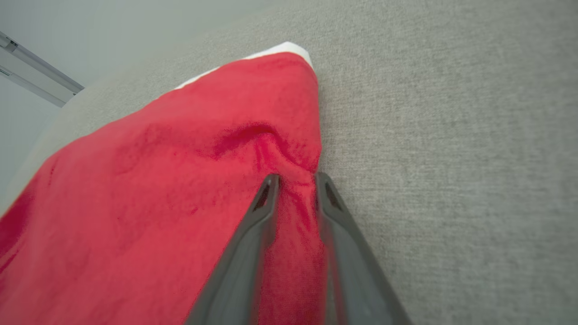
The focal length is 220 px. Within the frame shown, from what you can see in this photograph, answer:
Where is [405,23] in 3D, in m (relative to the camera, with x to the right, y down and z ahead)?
(0.076, -0.091, 0.146)

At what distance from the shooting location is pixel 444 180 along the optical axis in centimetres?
9.3

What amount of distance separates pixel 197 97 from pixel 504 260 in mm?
148

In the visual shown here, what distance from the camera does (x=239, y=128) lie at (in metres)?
0.102

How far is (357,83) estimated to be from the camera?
0.444ft

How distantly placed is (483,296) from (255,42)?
232 millimetres

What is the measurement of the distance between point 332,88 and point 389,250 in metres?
0.097

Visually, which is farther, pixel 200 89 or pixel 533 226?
pixel 200 89

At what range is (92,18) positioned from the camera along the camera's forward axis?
2.091 feet

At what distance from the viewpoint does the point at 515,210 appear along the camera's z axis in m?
0.080

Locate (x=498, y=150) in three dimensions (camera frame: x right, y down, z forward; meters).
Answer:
(0.086, -0.004, 0.091)

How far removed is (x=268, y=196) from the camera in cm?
8.7

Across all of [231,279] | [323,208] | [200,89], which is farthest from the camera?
[200,89]

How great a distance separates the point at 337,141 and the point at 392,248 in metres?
0.058

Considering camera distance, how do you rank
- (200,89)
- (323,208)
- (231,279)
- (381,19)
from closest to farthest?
(231,279) → (323,208) → (200,89) → (381,19)

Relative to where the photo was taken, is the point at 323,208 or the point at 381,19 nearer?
the point at 323,208

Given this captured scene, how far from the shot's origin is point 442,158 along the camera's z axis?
0.320 ft

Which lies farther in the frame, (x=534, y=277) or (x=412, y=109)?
(x=412, y=109)

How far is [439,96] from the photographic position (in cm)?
11.2

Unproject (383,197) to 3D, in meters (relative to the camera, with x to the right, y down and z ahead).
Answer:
(0.041, 0.016, 0.099)

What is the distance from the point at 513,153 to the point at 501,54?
5.8 cm

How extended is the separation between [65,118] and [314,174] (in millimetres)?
458

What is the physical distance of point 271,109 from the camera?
0.102 m
